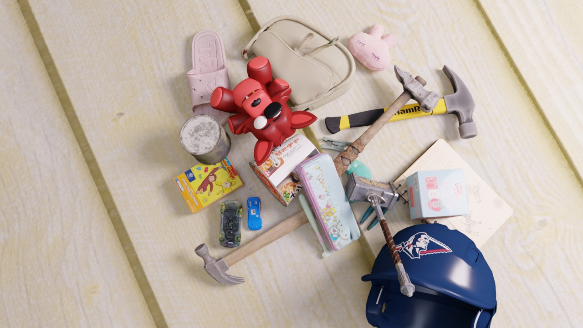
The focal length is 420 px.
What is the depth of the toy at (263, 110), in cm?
86.8
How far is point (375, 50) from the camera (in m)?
0.92
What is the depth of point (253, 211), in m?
0.89
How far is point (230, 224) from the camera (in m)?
0.91
